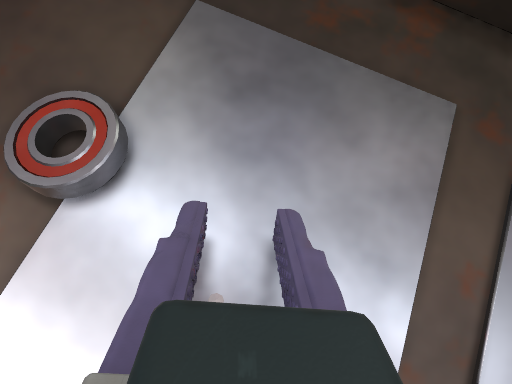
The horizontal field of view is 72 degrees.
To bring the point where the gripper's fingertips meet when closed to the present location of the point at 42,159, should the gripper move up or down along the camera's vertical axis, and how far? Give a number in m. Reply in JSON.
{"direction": "up", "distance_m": 0.031}

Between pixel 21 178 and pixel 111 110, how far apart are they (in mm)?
57

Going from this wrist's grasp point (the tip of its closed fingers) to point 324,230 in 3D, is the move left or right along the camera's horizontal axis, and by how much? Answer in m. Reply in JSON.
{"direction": "right", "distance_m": 0.047}

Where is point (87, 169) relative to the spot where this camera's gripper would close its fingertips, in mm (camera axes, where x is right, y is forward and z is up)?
(-79, 12, 25)

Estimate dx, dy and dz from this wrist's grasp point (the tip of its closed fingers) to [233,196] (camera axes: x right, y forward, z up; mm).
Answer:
(-6, 35, 11)

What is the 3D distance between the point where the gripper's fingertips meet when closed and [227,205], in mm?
34

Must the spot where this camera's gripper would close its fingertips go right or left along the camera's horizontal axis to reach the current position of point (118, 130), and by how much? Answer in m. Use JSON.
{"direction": "left", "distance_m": 0.068}

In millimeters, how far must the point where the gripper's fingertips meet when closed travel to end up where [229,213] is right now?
32

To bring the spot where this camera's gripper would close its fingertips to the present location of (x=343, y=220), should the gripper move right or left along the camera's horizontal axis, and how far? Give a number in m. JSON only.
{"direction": "right", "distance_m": 0.058}

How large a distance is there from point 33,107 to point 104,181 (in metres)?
0.06

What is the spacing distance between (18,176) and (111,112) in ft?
0.19

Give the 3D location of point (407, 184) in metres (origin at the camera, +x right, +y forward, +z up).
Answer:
(0.094, 0.218, 0.005)

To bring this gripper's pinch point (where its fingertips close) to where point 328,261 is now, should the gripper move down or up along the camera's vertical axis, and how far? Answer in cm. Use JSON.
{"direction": "down", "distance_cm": 2.5}

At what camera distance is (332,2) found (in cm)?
27.4

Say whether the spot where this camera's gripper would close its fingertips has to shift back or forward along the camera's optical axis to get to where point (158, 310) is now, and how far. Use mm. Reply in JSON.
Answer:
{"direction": "back", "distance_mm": 122}

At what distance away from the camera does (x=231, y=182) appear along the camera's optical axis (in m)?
0.21

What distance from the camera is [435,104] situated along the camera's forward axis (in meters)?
0.24

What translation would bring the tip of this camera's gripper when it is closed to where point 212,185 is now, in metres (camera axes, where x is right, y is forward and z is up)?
(-0.018, 0.036, 0.018)

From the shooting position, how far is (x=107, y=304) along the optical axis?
0.17 metres

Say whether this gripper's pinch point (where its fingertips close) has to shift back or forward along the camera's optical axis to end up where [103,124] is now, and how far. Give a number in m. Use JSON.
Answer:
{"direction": "forward", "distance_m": 0.024}
